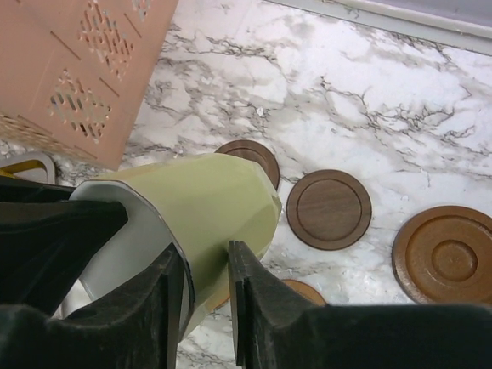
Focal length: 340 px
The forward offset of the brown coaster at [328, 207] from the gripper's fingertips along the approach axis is 148 mm.
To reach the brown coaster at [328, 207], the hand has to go right.
